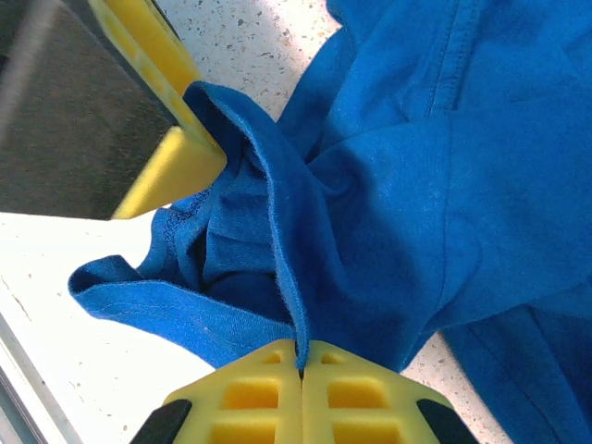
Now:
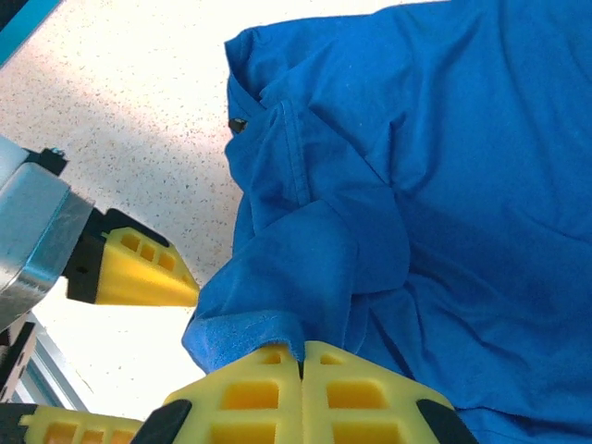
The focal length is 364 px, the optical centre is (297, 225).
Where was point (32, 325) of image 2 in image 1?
out of view
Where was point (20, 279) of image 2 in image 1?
moved
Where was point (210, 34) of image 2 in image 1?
out of view
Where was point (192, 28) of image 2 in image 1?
out of view
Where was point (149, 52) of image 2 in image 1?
out of view
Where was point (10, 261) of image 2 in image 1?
moved
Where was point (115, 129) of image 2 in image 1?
out of view
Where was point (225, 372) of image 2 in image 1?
on the gripper
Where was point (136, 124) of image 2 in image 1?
out of view
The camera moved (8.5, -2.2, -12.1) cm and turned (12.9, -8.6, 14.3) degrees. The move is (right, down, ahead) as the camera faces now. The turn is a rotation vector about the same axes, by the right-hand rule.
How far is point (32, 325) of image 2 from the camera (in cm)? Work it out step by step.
In image 1: out of view, so can't triangulate
Depth by eye ≈ 18.0 cm
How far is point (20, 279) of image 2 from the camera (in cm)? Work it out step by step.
In image 1: it moved, so can't triangulate
Depth by eye ≈ 10.4 cm
